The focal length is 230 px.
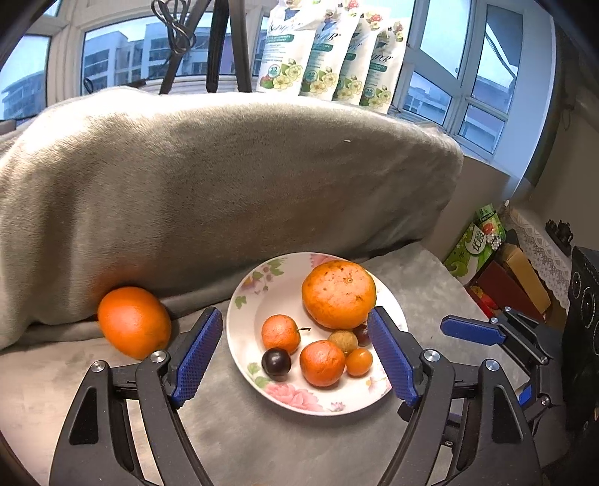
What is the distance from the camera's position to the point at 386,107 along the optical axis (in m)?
0.355

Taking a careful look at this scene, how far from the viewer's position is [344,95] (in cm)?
33.7

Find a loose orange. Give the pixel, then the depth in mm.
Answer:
(133, 321), 144 mm

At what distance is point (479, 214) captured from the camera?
0.525 m

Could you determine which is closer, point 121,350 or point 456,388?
point 456,388

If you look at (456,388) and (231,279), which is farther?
(231,279)

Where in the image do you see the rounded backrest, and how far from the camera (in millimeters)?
(224,180), 148 millimeters

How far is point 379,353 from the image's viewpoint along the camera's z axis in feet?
0.305

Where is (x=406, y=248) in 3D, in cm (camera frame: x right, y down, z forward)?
(18.7, 0.1, 35.5)

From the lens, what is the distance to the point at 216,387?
16.7cm

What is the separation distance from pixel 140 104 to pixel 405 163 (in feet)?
0.859

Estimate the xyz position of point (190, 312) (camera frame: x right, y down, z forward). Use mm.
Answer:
(-111, 68, 219)

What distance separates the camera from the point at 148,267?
6.23 inches

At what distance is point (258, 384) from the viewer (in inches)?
5.97

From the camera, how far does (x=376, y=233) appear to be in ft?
0.965

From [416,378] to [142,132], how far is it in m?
0.180

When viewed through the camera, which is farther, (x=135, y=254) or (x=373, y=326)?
(x=135, y=254)

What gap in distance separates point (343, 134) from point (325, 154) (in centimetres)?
2.5

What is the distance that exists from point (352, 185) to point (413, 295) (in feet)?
0.580
